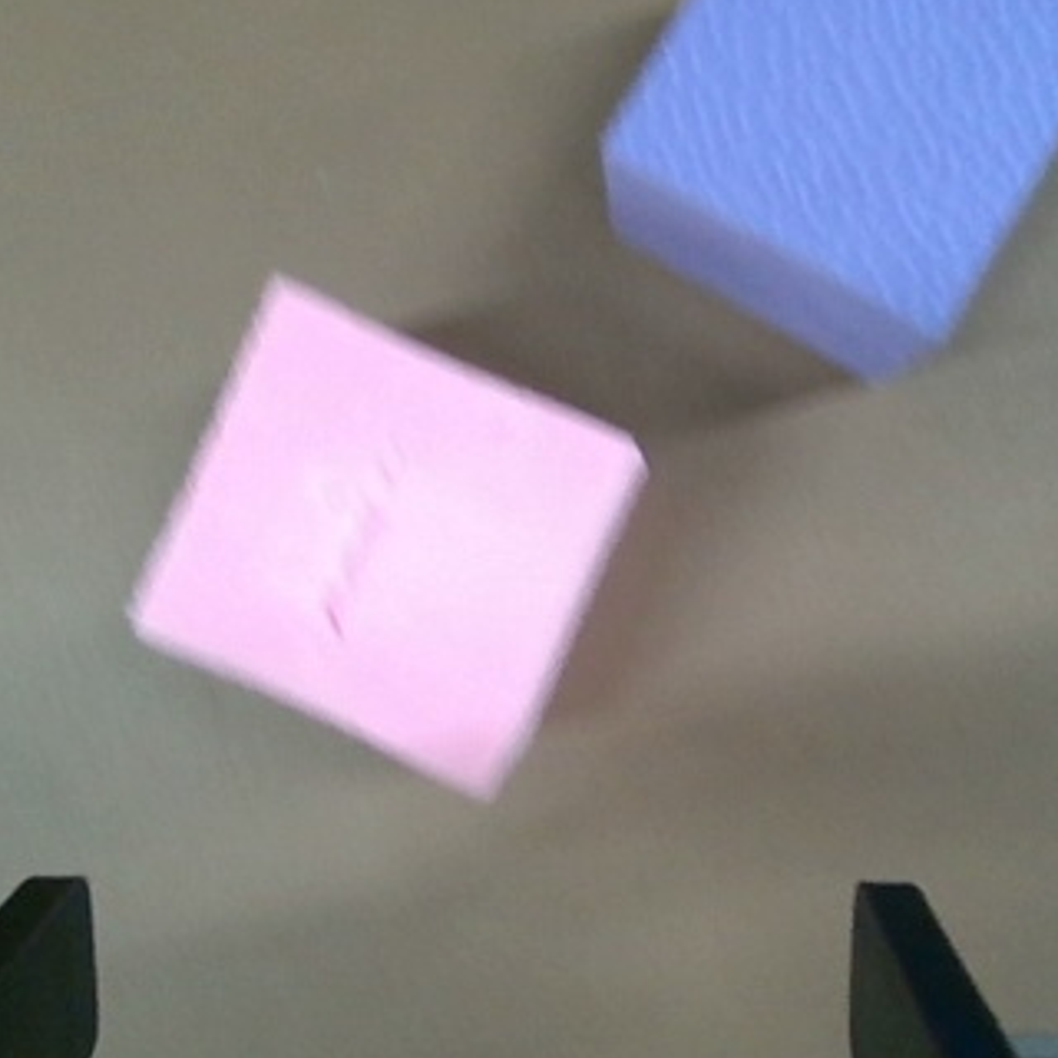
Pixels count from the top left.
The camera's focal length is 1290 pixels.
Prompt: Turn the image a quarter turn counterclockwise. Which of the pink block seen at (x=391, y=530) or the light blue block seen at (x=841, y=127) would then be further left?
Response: The light blue block

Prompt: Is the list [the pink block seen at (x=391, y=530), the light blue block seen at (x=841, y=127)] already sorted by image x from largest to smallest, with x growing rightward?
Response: No

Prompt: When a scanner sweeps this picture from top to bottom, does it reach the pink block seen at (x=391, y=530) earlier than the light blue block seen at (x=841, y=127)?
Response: No

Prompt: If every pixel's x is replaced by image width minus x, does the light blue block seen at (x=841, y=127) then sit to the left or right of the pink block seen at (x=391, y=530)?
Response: Left

